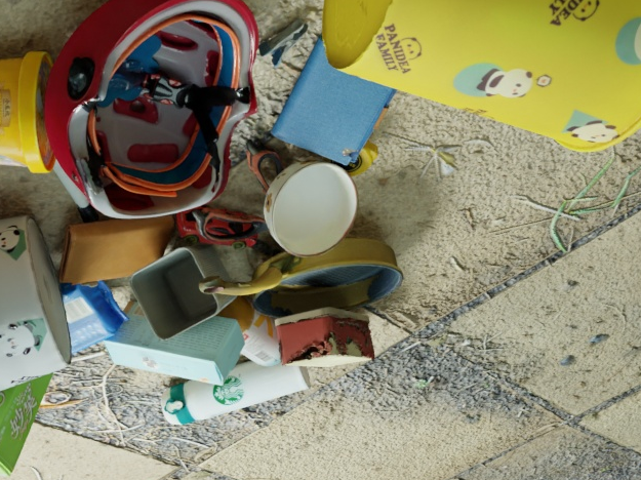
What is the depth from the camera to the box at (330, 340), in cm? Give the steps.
Edge pixels: (279, 345), (371, 331)
Real size across the view ~ 12.8 cm
Size in the image = sqrt((371 - 279)**2 + (345 - 331)**2) = 93 px
Focal length ~ 940 px
Depth = focal length * real size / size in the image = 940 * 12.8 / 93 = 129.4 cm
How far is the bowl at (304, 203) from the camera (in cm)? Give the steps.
Edge pixels: (310, 161), (310, 256)
Real size across the view ~ 10.9 cm
Size in the image = 256 - 161 = 95 px
Depth = focal length * real size / size in the image = 940 * 10.9 / 95 = 107.9 cm
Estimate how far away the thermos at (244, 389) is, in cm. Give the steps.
Edge pixels: (162, 411), (305, 369)
Real size across the view ~ 22.6 cm
Size in the image = sqrt((305 - 162)**2 + (411 - 369)**2) = 149 px
Depth = focal length * real size / size in the image = 940 * 22.6 / 149 = 142.6 cm
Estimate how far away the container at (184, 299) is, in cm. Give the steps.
Edge pixels: (141, 311), (223, 267)
Real size across the view ~ 11.4 cm
Size in the image = sqrt((223 - 141)**2 + (311 - 267)**2) = 93 px
Depth = focal length * real size / size in the image = 940 * 11.4 / 93 = 115.2 cm
